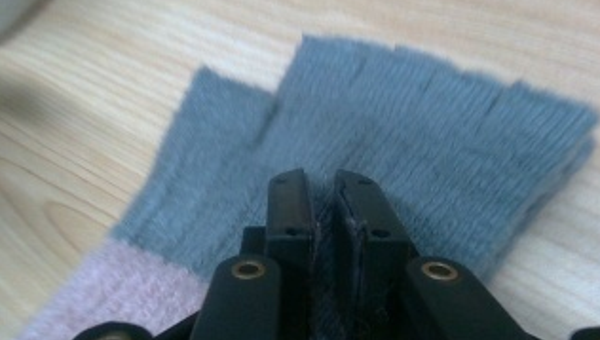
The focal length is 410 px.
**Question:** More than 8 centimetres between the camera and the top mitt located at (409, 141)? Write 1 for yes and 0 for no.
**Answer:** 1

